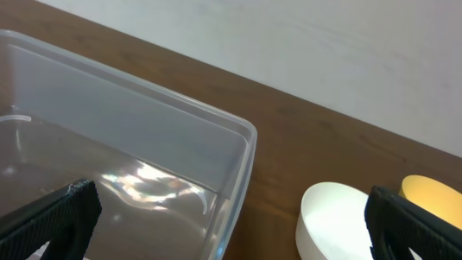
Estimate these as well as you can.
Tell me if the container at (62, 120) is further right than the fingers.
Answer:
No.
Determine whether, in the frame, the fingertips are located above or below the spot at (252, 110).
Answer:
Below.
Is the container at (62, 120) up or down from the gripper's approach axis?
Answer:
Down.
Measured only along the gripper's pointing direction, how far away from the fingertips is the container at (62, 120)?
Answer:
23.4 centimetres.
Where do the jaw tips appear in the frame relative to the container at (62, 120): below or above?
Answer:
Below.
